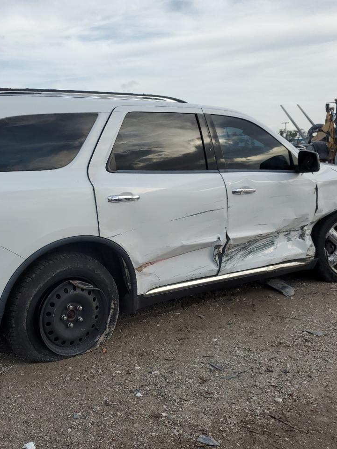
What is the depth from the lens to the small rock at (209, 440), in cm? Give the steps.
Edges: (197, 438), (219, 444)
Actual span across the view: about 12.1 cm
Span in the image = sqrt((219 - 197)^2 + (444 - 438)^2) = 23 px
Focal length: about 500 px
Distance = focal length * actual span / span in the image = 500 * 12.1 / 23 = 263.0 cm
